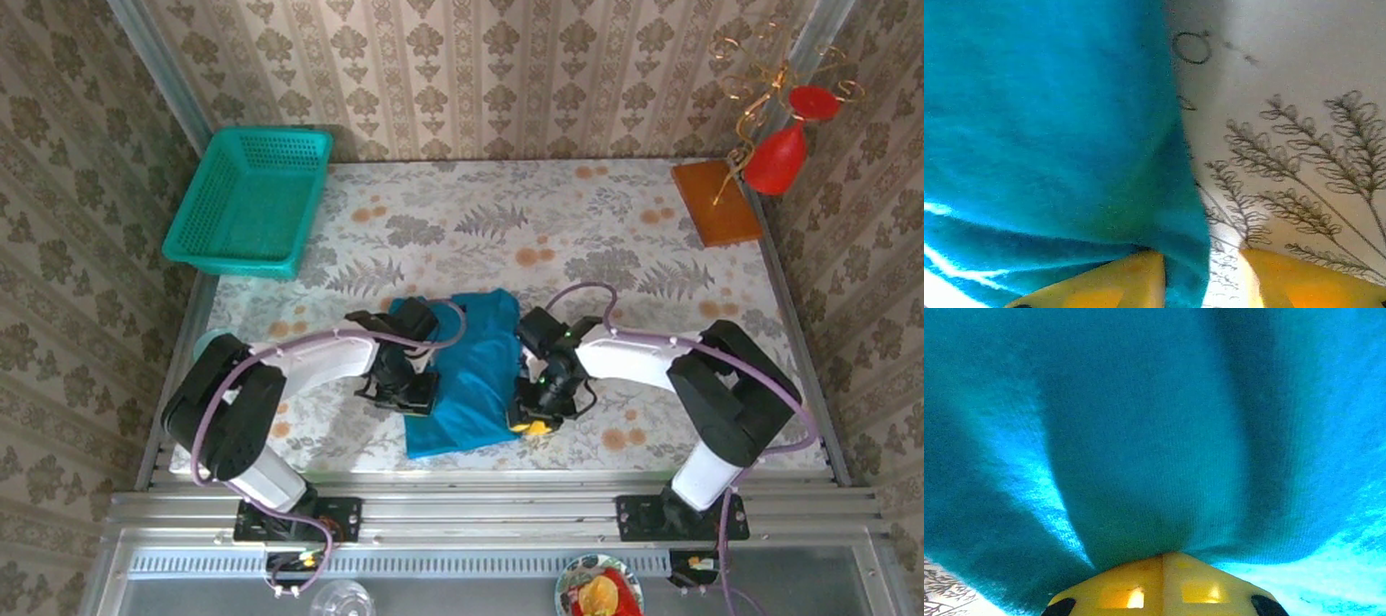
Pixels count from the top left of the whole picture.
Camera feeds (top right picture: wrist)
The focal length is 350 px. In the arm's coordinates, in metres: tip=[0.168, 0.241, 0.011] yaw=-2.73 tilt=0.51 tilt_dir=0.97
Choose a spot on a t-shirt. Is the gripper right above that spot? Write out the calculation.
T-shirt: pixel (1037, 94)
Spot straight below the gripper: (1204, 264)
Gap right in the picture ~ -0.030 m
Gap up in the picture ~ 0.051 m
Picture right, in the arm's axes = (cos(yaw), sin(yaw)) = (cos(-2.73), sin(-2.73)) = (-0.916, -0.400)
Picture up, in the arm's axes = (-sin(yaw), cos(yaw)) = (0.400, -0.916)
Move = gap right * picture right + gap up * picture up = -0.030 * (-0.916, -0.400) + 0.051 * (0.400, -0.916) = (0.048, -0.035) m
Goal = tip + move = (0.168, 0.241) + (0.048, -0.035) = (0.216, 0.206) m
Length of the move = sqrt(0.048**2 + (-0.035)**2) = 0.059 m
Lined up (within 0.02 m)? 0.059 >= 0.02, so no
